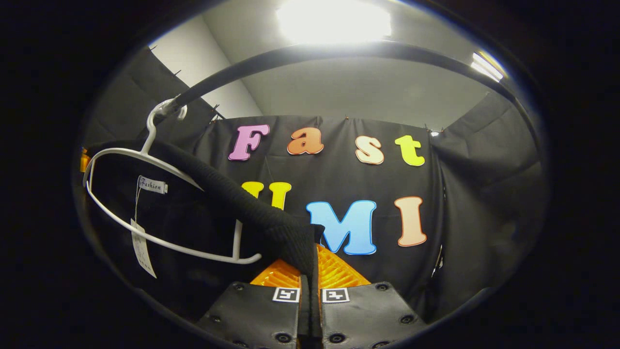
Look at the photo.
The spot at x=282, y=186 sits 823mm from the camera.
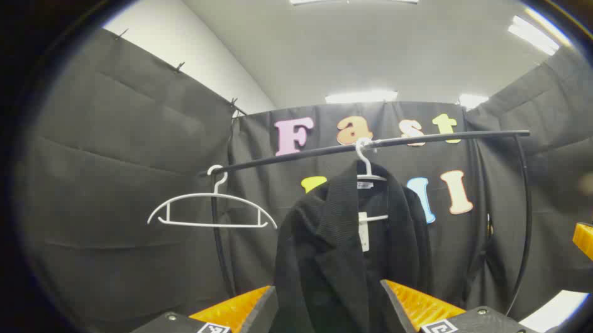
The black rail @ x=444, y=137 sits 386mm from the camera.
